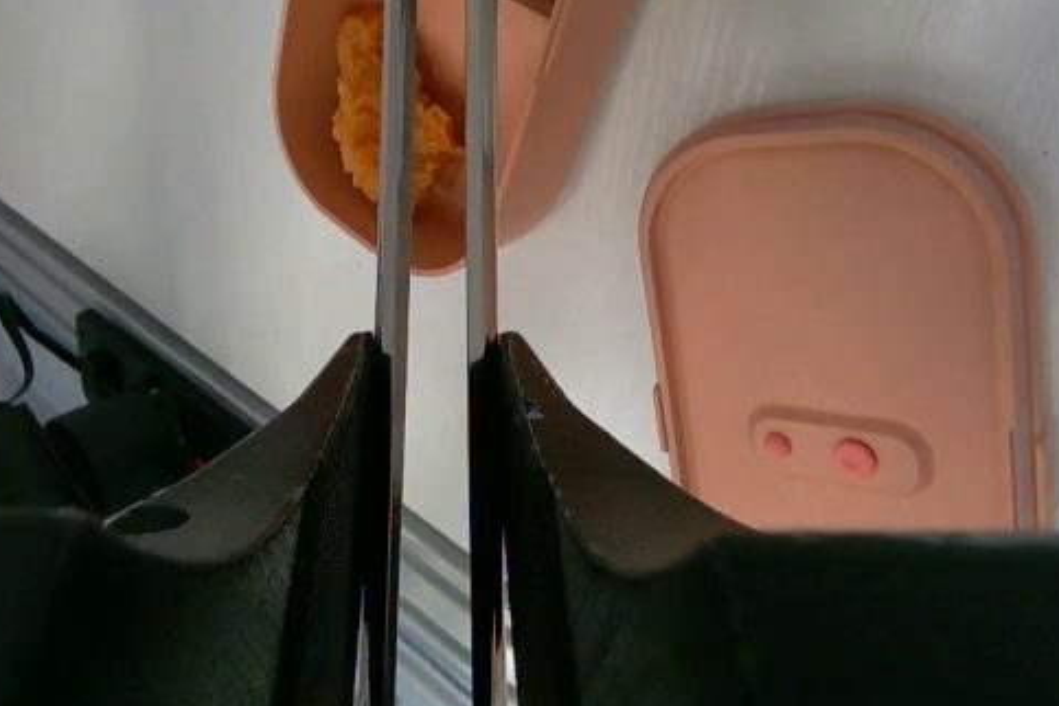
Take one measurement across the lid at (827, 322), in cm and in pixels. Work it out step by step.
Real size ≈ 9.9 cm
Edges: (653, 331), (1036, 312)
Size in pixels = √((1036 − 653)² + (331 − 312)²) = 383 px
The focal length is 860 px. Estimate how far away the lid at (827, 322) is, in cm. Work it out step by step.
Distance = focal length × real size / size in pixels = 860 × 9.9 / 383 = 22.2 cm
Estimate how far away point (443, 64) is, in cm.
28.9
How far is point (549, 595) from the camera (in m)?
0.080
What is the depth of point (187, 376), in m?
0.472
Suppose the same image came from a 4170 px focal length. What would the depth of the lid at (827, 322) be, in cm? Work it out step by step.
Distance = focal length × real size / size in pixels = 4170 × 9.9 / 383 = 107.8 cm
